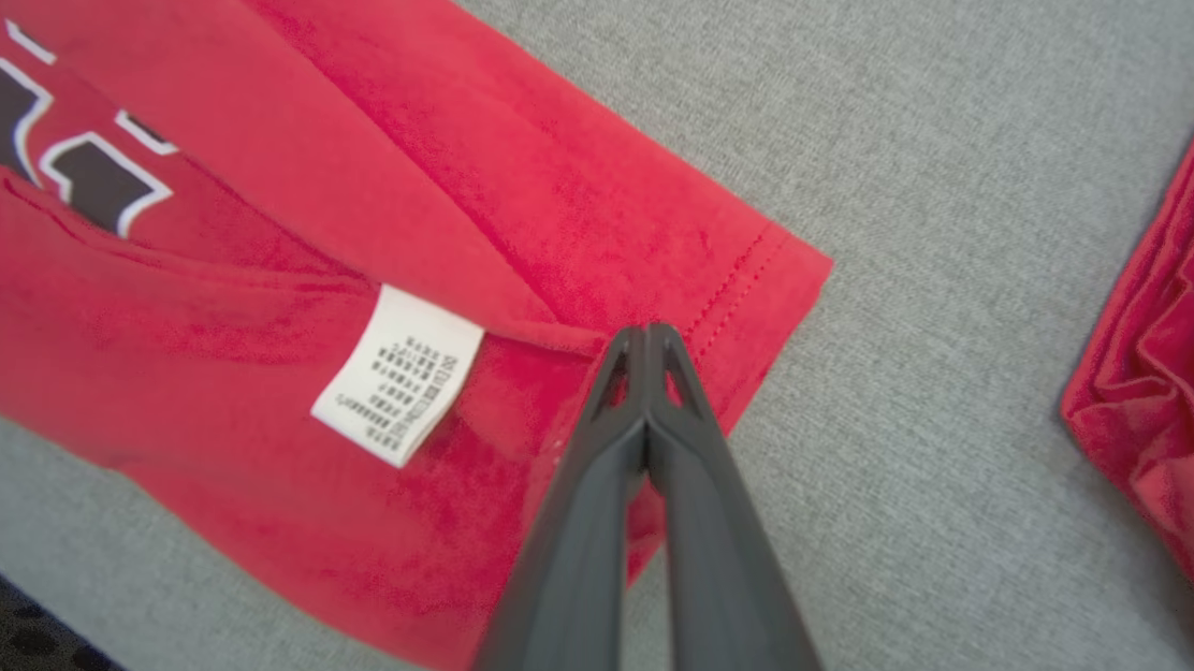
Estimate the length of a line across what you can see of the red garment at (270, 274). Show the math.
Physical size: about 13.6 cm
Edges: (137, 482), (448, 1)
Apparent size = sqrt((448 - 137)^2 + (482 - 1)^2) = 573 px
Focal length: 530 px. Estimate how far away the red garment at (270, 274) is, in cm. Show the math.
Depth = focal length * physical size / apparent size = 530 * 13.6 / 573 = 12.6 cm
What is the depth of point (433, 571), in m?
0.115
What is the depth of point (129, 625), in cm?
13.2
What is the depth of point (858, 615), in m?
0.125
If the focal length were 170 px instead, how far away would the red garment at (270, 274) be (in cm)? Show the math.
Depth = focal length * physical size / apparent size = 170 * 13.6 / 573 = 4.0 cm
